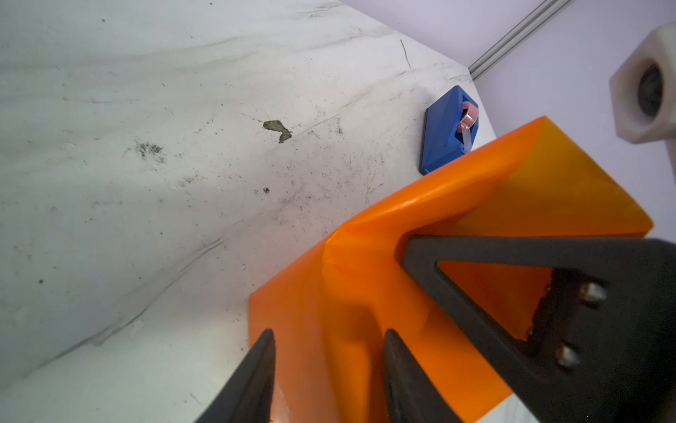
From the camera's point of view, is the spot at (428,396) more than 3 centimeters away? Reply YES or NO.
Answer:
YES.
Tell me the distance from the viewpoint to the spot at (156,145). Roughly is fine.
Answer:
About 20 centimeters.
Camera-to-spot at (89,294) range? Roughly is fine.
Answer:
About 15 centimeters.
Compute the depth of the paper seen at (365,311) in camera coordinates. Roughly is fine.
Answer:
About 10 centimeters.
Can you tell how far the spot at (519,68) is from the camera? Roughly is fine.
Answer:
About 60 centimeters.
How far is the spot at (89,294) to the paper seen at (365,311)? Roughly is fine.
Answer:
About 18 centimeters.
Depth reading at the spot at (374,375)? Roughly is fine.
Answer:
About 9 centimeters.
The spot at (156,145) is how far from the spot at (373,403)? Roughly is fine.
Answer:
About 23 centimeters.
